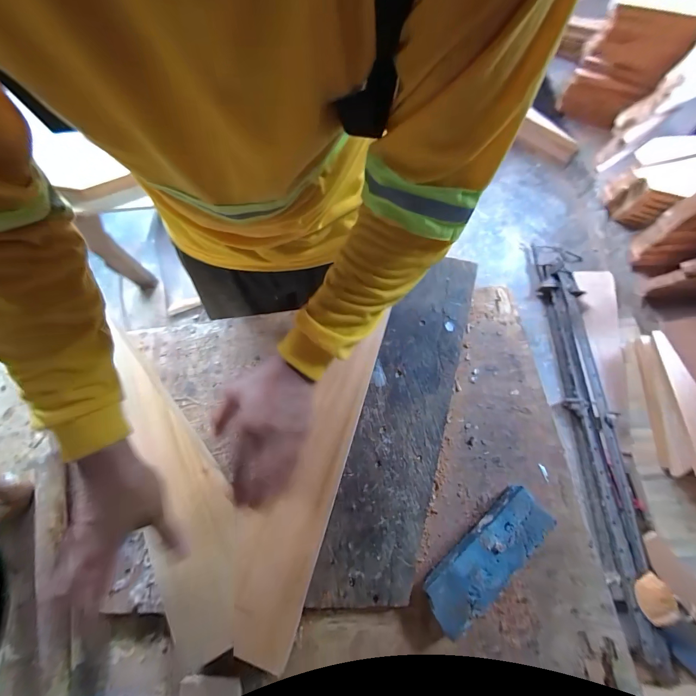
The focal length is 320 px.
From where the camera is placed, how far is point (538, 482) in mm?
406

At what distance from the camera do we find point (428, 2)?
17.8 centimetres

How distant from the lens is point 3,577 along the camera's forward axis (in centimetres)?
39.5

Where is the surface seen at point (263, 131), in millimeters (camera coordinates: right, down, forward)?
(-58, -149, 222)

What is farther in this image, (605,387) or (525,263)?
(525,263)

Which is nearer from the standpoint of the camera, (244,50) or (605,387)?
(244,50)

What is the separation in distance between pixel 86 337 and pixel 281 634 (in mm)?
359

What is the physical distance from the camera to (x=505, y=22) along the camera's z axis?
0.179 meters

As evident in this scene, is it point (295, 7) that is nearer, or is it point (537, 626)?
point (295, 7)

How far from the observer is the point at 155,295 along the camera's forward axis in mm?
1391

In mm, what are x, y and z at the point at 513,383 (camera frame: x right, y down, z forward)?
(232, 49, 452)

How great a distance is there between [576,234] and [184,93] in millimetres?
1617

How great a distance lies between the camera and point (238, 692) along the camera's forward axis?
1.136 ft

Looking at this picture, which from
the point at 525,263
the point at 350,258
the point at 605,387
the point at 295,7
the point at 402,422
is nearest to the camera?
the point at 295,7

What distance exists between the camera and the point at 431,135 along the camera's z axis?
238 millimetres

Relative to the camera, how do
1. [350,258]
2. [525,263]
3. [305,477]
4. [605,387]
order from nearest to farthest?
[350,258] < [305,477] < [605,387] < [525,263]

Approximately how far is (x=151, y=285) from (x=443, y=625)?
152.4cm

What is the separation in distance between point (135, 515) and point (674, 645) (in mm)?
1541

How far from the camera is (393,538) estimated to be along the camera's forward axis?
1.240 ft

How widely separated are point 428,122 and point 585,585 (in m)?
0.499

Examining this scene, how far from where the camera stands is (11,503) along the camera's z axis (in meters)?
0.399

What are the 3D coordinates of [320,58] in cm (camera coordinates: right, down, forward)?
(-1.6, -16.5, 18.4)

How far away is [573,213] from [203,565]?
1754 mm
